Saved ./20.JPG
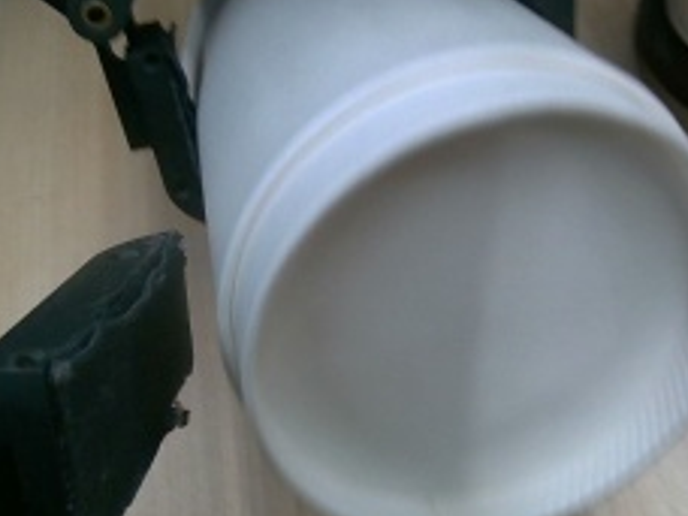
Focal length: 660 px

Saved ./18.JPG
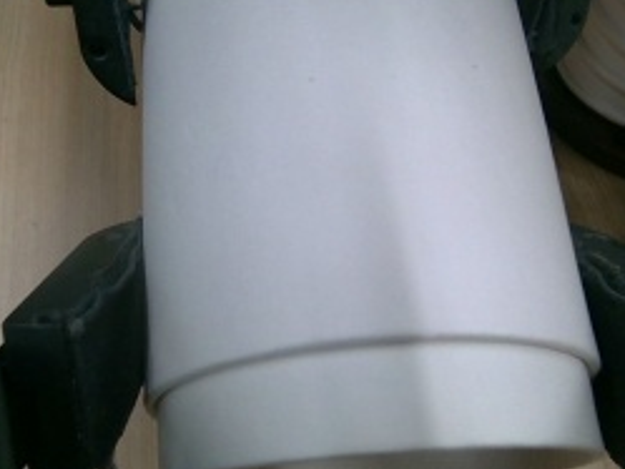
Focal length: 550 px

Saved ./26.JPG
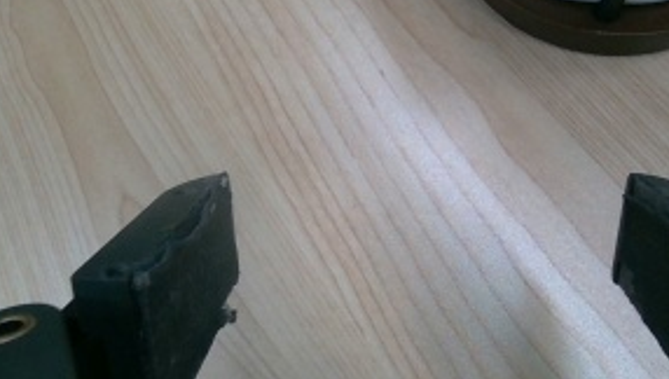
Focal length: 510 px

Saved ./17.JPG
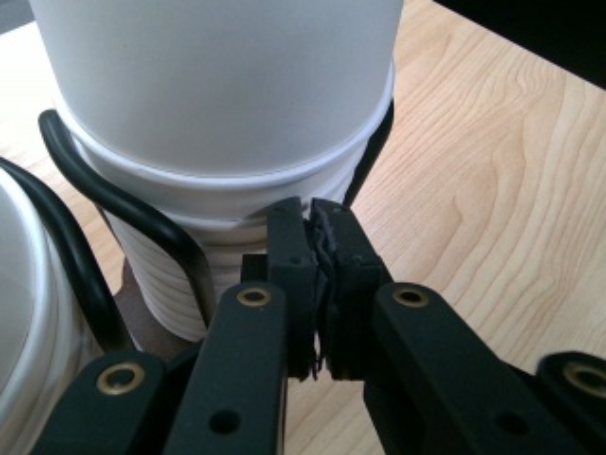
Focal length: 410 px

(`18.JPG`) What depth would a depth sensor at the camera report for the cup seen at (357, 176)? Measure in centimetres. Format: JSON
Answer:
{"result_cm": 6.7}
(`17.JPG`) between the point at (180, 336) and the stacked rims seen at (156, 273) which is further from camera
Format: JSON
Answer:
{"result": "point at (180, 336)"}
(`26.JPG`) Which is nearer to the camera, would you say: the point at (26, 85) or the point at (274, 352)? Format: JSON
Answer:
{"result": "point at (274, 352)"}
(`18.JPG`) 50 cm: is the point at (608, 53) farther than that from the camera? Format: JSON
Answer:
{"result": false}
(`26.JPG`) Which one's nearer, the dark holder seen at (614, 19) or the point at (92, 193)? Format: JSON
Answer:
{"result": "dark holder seen at (614, 19)"}
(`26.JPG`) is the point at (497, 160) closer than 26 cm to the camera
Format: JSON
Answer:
{"result": true}
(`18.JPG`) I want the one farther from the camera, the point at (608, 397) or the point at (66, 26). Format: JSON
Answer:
{"result": "point at (66, 26)"}
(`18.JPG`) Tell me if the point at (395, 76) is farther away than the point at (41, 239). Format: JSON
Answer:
{"result": false}
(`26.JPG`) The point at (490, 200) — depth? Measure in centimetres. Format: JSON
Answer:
{"result_cm": 14.8}
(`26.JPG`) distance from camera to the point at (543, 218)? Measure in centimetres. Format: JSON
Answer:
{"result_cm": 14.3}
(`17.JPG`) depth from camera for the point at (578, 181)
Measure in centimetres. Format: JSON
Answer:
{"result_cm": 30.6}
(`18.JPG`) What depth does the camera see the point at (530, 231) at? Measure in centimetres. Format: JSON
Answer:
{"result_cm": 7.2}
